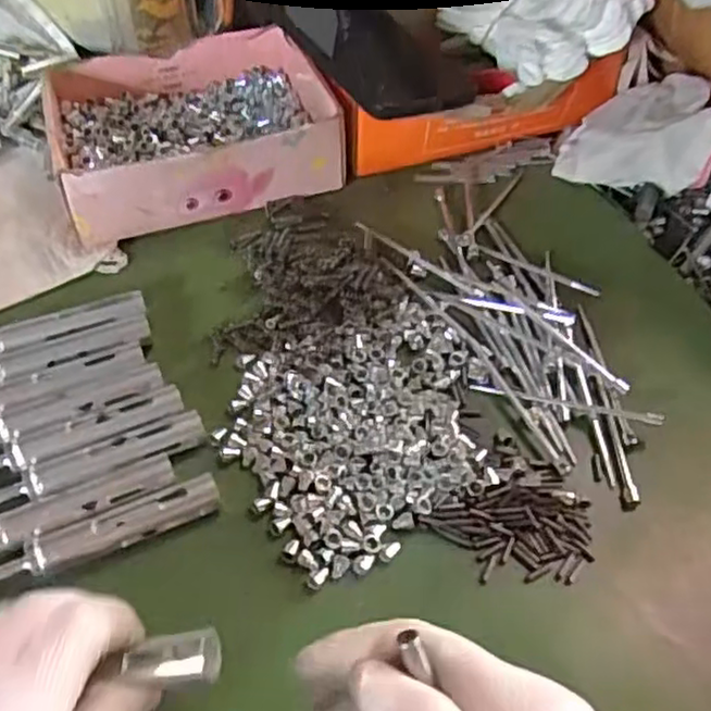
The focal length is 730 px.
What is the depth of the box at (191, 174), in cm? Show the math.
Endpoints: (52, 166), (336, 100)
Actual size: about 19.4 cm
Apparent size = sqrt((336 - 52)^2 + (166 - 100)^2) = 292 px
Distance from the camera = focal length * actual size / apparent size = 730 * 19.4 / 292 = 48.5 cm
